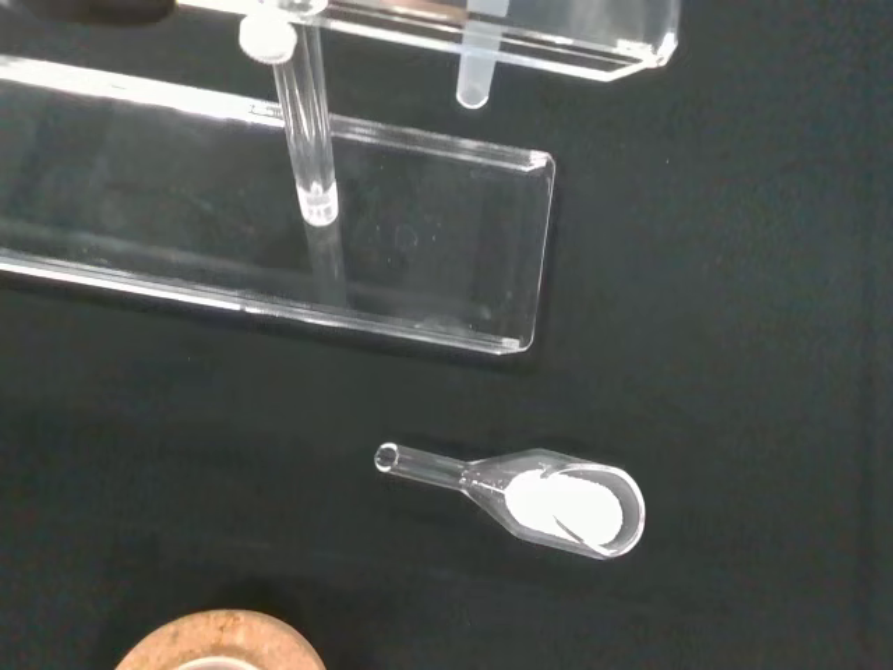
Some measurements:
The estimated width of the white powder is 23 millimetres.
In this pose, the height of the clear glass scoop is 20 millimetres.
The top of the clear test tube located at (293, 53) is 159 millimetres above the table.
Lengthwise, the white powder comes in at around 46 millimetres.
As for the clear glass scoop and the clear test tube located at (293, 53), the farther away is the clear glass scoop.
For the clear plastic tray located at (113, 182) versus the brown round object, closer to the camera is the brown round object.
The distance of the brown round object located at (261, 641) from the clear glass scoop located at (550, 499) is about 117 millimetres.
